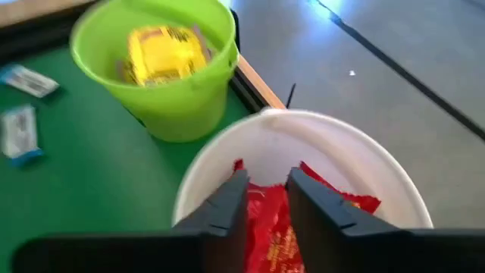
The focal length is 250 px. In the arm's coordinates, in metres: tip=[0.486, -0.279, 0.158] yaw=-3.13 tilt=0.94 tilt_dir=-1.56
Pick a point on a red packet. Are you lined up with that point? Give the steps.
Red packet: pixel (267, 227)
Going straight down, the gripper lands at: (264, 211)
Error right in the image ≈ 0.001 m
Error up in the image ≈ -0.009 m
Image right, in the arm's axes = (cos(yaw), sin(yaw)) = (cos(-3.13), sin(-3.13)) = (-1.000, -0.012)
Image up, in the arm's axes = (-sin(yaw), cos(yaw)) = (0.012, -1.000)
Move = error right × image right + error up × image up = 0.001 × (-1.000, -0.012) + (-0.009) × (0.012, -1.000) = (-0.001, 0.009) m
Goal = tip + move = (0.486, -0.279) + (-0.001, 0.009) = (0.485, -0.270) m
Distance to move = √((-0.001)² + 0.009²) = 0.009 m
Lined up (within 0.02 m)? 0.009 < 0.02, so yes
